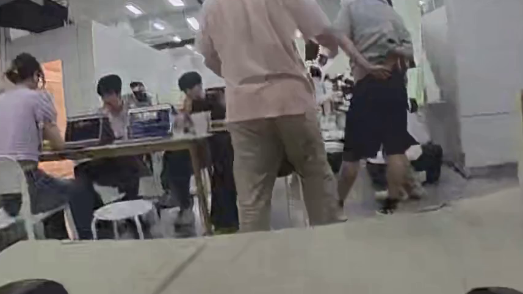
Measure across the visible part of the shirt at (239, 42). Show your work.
True size ≈ 51.5 cm
Edges: (198, 35), (302, 55)
Size in pixels = √((302 − 198)² + (55 − 35)²) = 106 px
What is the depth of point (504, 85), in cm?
286.3
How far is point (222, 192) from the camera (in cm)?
224.9
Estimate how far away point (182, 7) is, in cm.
807.9
